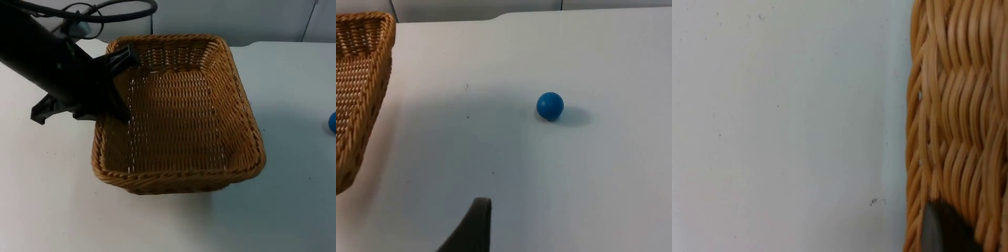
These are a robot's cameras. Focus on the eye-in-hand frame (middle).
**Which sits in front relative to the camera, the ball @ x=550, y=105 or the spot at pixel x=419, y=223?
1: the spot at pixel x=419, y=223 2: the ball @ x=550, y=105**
1

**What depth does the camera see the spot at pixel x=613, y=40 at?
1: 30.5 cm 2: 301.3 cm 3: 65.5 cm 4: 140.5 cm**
3

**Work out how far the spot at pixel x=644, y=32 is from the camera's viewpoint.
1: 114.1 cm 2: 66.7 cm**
2

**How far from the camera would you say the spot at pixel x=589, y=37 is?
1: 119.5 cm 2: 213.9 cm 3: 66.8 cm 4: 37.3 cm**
3

